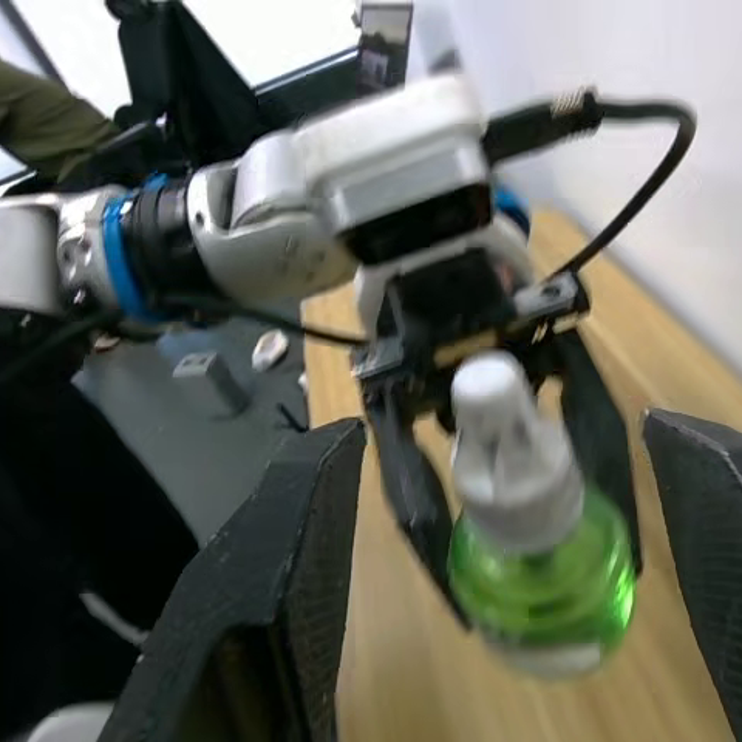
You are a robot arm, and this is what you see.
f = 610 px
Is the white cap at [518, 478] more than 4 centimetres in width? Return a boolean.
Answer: false
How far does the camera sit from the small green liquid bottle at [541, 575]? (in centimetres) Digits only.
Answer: 13.0
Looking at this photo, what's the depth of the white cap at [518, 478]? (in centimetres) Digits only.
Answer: 11.8
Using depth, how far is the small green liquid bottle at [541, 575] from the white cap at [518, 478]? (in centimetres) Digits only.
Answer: 2.6
